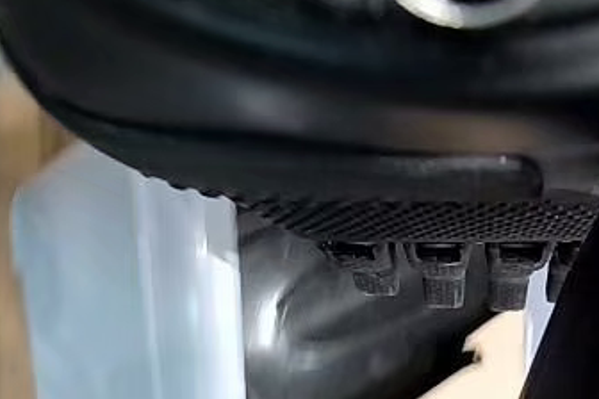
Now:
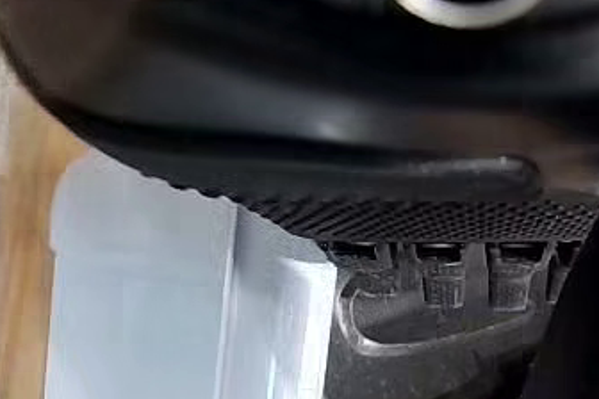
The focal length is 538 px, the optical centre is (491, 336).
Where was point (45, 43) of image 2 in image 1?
on the gripper
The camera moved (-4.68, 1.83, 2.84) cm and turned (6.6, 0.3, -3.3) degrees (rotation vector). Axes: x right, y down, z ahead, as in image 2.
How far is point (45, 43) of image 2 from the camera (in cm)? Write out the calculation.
Same point in image 1: it moves with the camera, so can't triangulate
Estimated depth ≈ 4.6 cm
